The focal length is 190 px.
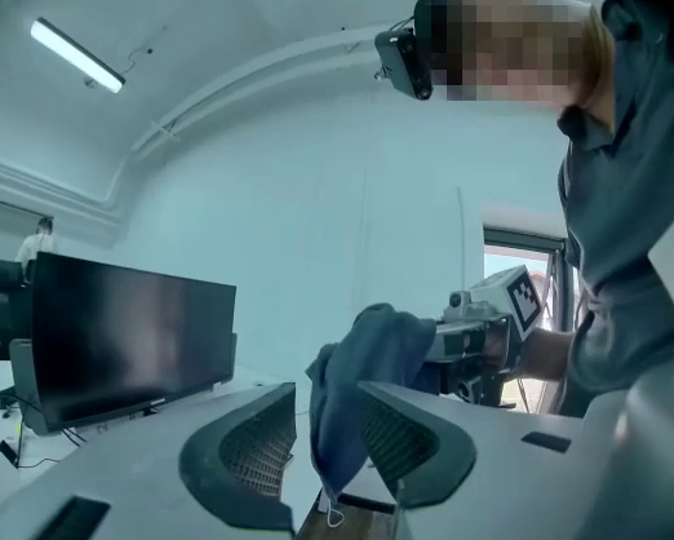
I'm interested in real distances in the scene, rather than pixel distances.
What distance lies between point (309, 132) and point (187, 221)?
4.340 ft

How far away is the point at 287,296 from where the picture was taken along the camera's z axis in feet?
3.509

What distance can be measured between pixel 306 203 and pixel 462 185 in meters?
0.914

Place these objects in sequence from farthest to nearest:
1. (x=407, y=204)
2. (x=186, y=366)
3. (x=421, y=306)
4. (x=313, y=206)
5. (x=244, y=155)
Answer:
(x=244, y=155) → (x=313, y=206) → (x=407, y=204) → (x=421, y=306) → (x=186, y=366)

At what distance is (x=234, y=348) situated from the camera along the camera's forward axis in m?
0.769

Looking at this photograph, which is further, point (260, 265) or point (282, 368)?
point (260, 265)

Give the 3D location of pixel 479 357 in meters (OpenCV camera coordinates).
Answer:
(0.137, 0.080, 0.152)

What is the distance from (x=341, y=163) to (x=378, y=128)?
0.379 m

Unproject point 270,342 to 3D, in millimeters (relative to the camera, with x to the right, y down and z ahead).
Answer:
(-375, 411, 1013)

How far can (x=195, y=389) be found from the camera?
48.2 centimetres

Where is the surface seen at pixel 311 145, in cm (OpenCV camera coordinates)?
(-17.2, -90.5, 128.9)

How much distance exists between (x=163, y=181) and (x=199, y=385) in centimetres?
279.1

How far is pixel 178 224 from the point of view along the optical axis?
155.4 centimetres

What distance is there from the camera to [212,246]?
1.344 meters

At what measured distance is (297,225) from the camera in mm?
1164

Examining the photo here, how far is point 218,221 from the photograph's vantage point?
1388 mm

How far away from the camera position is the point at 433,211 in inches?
38.11

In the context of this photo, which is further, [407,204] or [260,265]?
[260,265]

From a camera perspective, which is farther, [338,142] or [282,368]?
[338,142]

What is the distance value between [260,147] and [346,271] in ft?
4.365

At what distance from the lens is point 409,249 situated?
95.7cm

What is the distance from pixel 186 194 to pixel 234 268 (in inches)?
48.02

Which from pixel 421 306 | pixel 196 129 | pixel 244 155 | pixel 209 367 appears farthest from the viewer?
pixel 196 129
